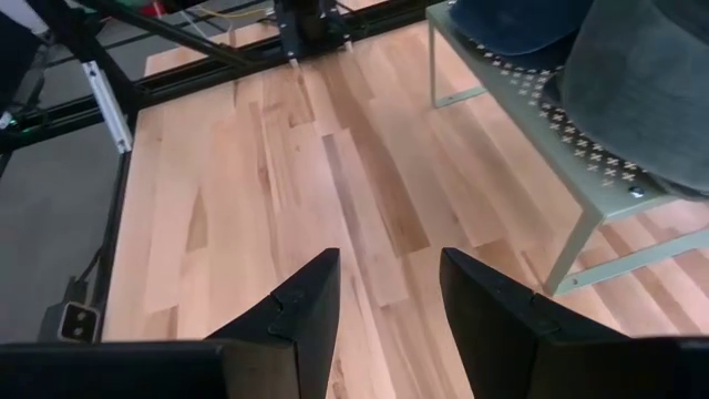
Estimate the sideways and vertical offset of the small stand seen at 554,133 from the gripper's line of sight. Needs 14.5 centimetres to the right and 0.4 centimetres up to point at the small stand seen at 554,133.
